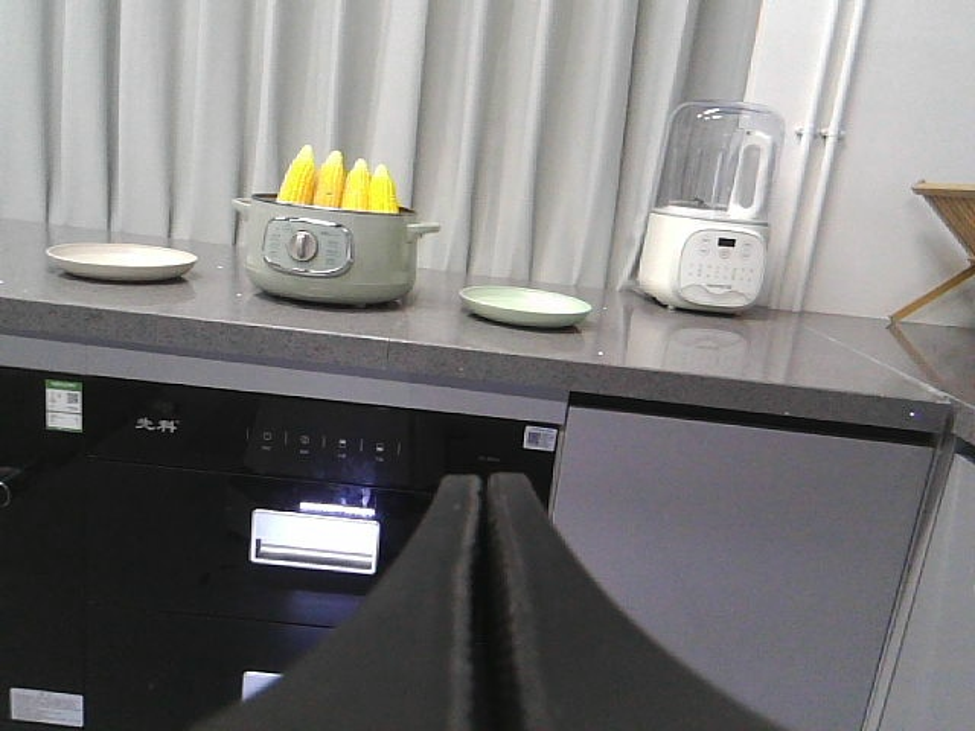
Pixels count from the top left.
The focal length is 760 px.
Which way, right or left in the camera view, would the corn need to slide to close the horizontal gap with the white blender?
right
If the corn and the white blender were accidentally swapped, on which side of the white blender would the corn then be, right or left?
right
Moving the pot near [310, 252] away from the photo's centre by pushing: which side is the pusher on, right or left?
right
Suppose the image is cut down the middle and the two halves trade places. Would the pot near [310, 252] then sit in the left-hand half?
no
